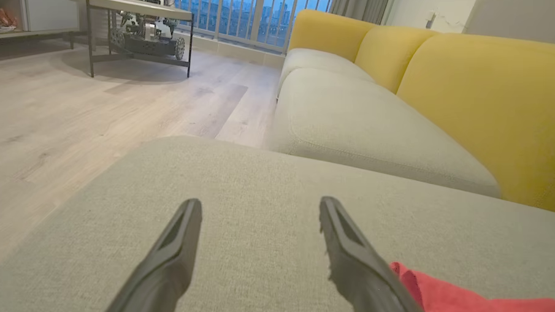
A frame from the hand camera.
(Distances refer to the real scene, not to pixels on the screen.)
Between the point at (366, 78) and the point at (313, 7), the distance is 1.78 m.
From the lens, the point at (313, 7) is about 3.05 m away.
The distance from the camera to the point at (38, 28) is 1.70 m.
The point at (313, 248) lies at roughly 0.30 m from the camera.
